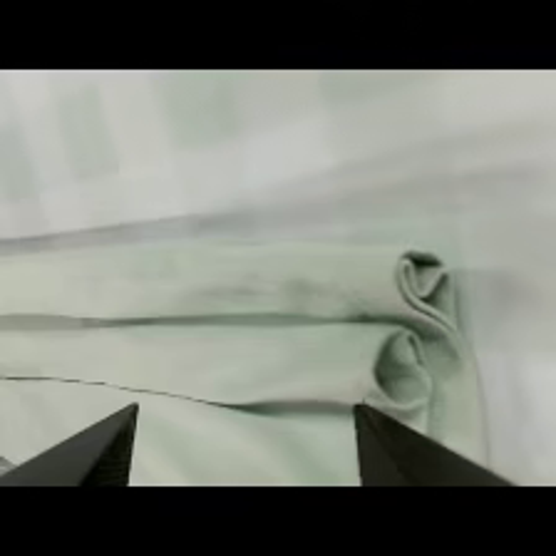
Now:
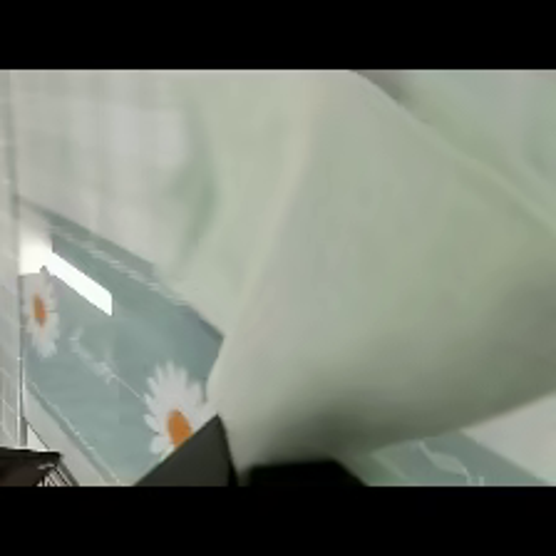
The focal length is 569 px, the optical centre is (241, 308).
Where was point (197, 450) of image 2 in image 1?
on the gripper
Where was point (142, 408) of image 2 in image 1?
out of view
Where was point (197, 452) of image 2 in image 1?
on the gripper
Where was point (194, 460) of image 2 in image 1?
on the gripper
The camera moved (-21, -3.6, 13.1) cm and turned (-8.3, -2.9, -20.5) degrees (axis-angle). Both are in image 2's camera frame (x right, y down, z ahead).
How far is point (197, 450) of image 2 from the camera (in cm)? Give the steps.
Match in image 1: it moves with the camera, so can't triangulate
Estimated depth ≈ 15.2 cm
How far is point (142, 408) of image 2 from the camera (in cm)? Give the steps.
Match in image 1: out of view, so can't triangulate
Estimated depth ≈ 56.7 cm
